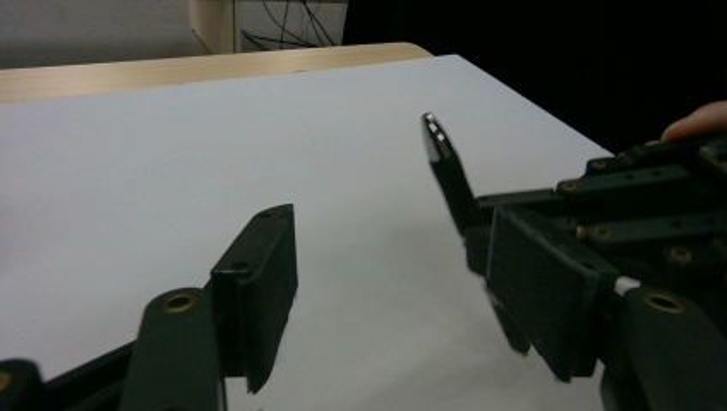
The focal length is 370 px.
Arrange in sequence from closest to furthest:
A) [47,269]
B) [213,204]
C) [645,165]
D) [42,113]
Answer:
[645,165] → [47,269] → [213,204] → [42,113]

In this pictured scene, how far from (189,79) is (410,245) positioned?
30.8 cm

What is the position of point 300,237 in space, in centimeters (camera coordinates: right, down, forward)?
(-4.1, 2.2, 25.3)

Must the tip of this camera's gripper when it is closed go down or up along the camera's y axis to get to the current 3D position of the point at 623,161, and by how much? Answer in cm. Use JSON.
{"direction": "up", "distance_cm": 2.7}

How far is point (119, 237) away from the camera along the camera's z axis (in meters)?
0.22

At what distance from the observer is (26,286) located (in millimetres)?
189

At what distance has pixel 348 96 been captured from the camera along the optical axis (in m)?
0.41

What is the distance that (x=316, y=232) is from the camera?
25.9 cm

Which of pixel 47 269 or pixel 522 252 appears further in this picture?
pixel 47 269

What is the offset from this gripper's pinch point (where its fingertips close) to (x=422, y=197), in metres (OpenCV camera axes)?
(0.041, -0.013, 0.199)

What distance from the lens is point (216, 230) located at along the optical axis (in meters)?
0.24

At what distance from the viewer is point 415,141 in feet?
1.22

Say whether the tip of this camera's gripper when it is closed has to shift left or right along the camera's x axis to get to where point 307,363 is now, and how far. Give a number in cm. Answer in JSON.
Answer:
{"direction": "left", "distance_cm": 3.9}

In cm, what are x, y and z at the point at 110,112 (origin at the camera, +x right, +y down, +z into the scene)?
(-20.7, -7.7, 30.3)

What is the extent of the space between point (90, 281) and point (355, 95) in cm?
30.5

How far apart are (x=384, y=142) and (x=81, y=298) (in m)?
0.26

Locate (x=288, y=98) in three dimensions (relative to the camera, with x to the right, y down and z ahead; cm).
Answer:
(-7.4, -10.9, 37.8)

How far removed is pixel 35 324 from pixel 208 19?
1849mm

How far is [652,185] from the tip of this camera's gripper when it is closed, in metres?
0.12

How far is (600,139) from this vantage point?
947 millimetres

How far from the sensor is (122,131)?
29.1cm

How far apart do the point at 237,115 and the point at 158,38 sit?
186.5 cm

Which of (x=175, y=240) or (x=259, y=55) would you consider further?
(x=259, y=55)

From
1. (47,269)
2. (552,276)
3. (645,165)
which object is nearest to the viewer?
(552,276)

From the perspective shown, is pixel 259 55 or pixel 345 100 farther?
pixel 259 55

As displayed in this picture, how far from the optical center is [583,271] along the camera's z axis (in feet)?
0.22

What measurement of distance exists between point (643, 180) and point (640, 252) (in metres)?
0.06
